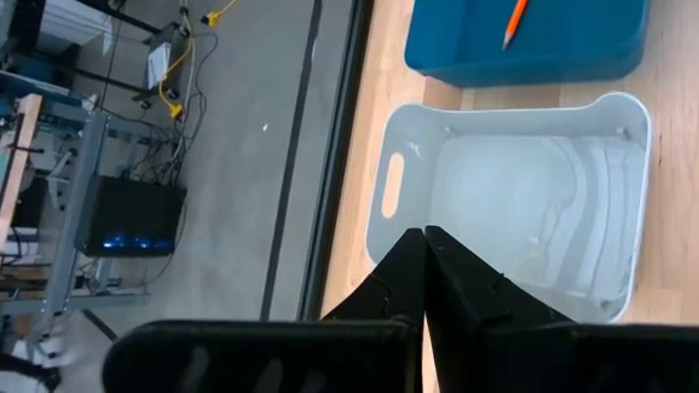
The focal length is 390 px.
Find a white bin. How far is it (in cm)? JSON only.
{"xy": [525, 179], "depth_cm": 33.1}
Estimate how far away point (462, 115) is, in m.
0.322
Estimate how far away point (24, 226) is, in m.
4.045
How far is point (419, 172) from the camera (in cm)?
36.7
